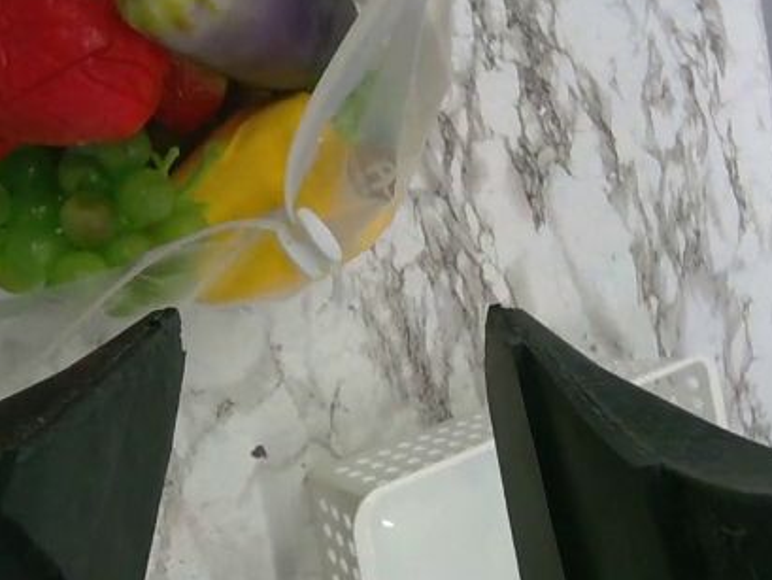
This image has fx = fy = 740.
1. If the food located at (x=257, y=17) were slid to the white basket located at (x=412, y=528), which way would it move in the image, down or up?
Down.
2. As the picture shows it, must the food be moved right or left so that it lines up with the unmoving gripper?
Right.
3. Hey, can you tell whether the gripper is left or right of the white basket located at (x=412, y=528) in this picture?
Left.
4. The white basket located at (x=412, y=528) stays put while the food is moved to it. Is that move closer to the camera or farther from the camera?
Farther.
